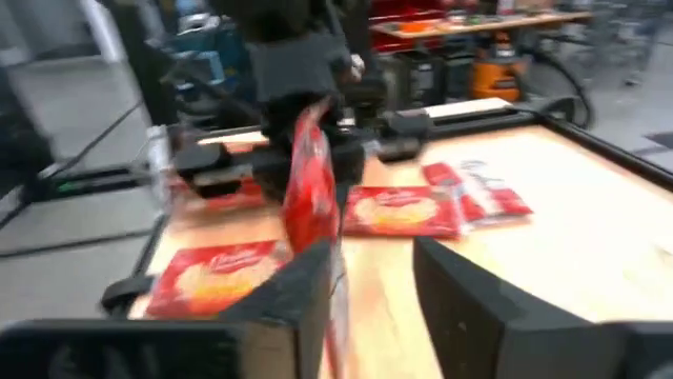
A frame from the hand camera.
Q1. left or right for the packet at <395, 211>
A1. Right

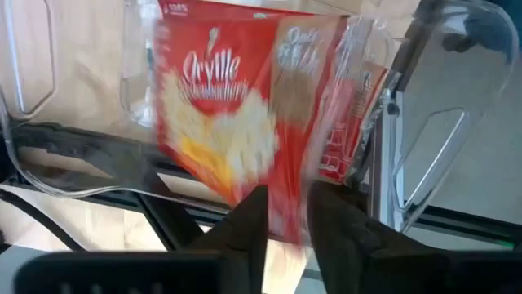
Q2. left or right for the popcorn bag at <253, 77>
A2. Left

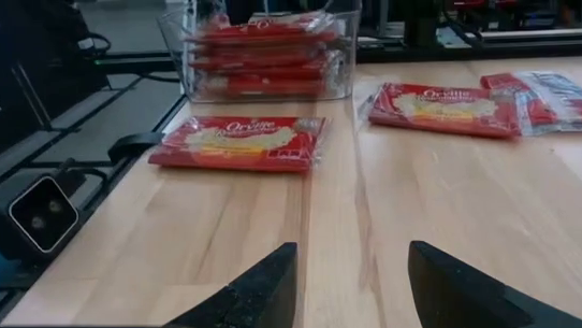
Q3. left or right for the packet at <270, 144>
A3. Left

